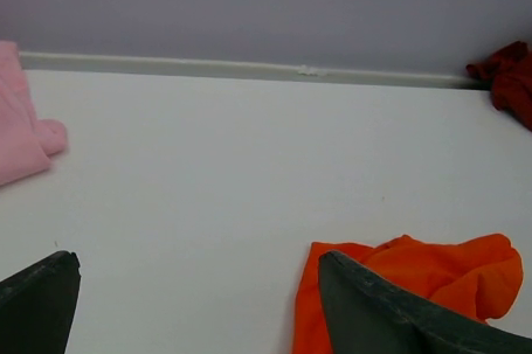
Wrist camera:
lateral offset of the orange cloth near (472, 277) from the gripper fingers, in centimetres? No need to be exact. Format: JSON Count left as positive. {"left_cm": -20}
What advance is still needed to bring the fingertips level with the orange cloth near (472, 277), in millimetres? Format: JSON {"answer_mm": 96}
